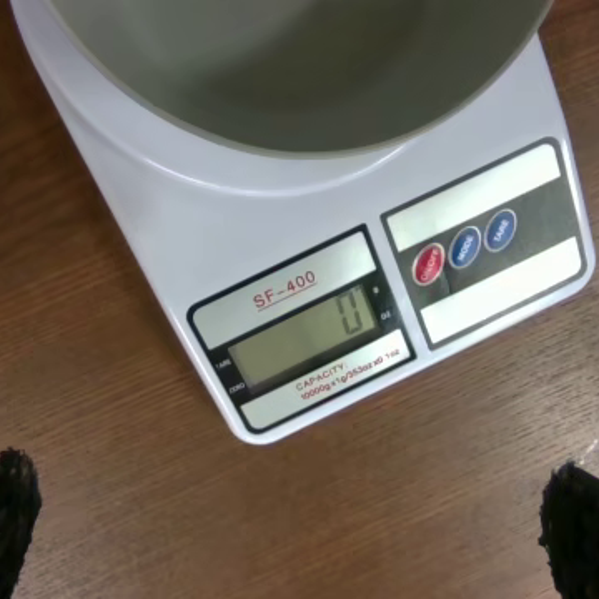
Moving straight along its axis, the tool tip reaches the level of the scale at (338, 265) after 10.3 cm.
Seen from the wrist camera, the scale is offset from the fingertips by 1.4 cm right.
